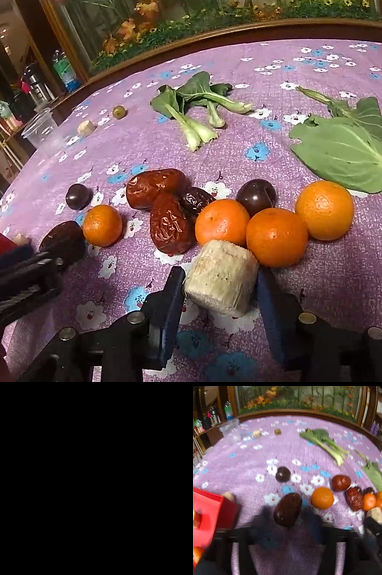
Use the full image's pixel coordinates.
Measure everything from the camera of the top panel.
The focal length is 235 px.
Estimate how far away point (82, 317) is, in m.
0.14
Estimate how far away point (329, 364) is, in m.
0.05
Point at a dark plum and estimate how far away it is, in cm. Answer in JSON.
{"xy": [256, 197], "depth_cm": 14.0}
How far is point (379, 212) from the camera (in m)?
0.13
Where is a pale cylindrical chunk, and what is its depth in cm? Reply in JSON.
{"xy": [221, 277], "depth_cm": 10.2}
